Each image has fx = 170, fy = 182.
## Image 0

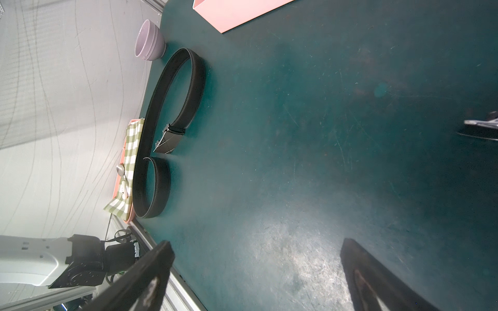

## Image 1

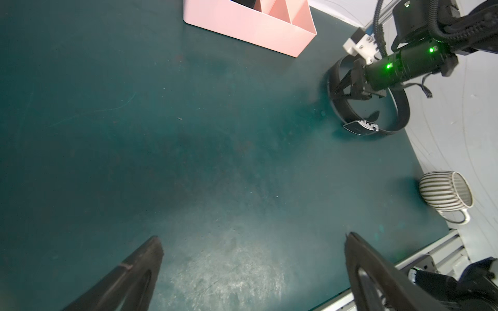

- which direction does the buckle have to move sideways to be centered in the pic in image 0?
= right
